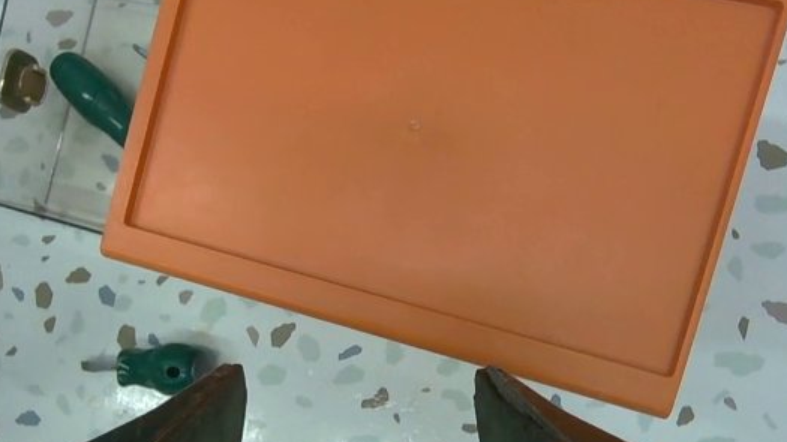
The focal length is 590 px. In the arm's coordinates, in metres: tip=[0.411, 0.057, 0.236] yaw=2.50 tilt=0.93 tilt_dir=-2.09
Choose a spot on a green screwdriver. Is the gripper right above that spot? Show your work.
Green screwdriver: at (90, 95)
Where the gripper would land: (420, 348)
Gap right in the picture: about -0.205 m
Gap up in the picture: about 0.160 m
Picture right, in the arm's axes = (cos(yaw), sin(yaw)) = (cos(2.50), sin(2.50)) = (-0.801, 0.598)
Picture up, in the arm's axes = (-sin(yaw), cos(yaw)) = (-0.598, -0.801)
Move = gap right * picture right + gap up * picture up = -0.205 * (-0.801, 0.598) + 0.160 * (-0.598, -0.801) = (0.069, -0.251) m
New position = tip + move = (0.411, 0.057) + (0.069, -0.251) = (0.480, -0.194) m
Distance to move = sqrt(0.069^2 + (-0.251)^2) = 0.260 m
Lined up (within 0.02 m)? 0.260 >= 0.02, so no
